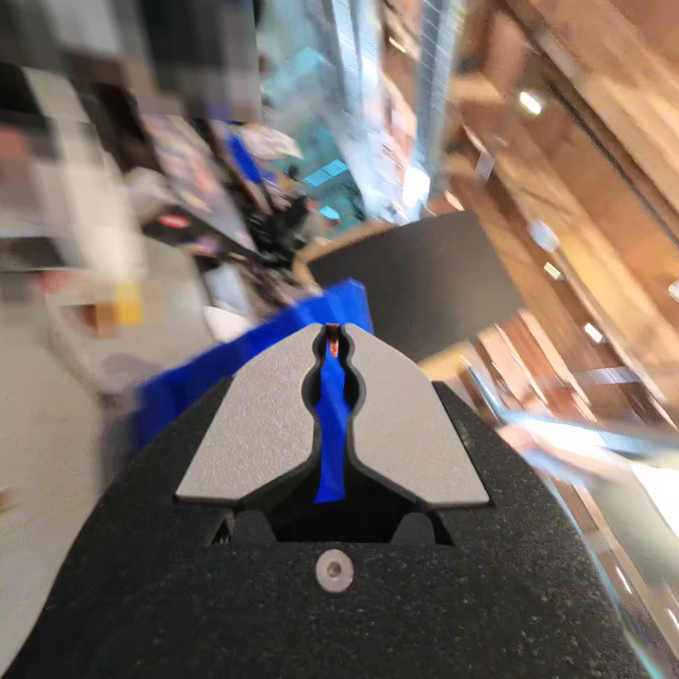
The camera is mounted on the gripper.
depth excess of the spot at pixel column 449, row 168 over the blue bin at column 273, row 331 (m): 4.70
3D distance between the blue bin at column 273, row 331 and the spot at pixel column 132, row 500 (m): 0.20
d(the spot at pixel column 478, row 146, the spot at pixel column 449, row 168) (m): 0.81
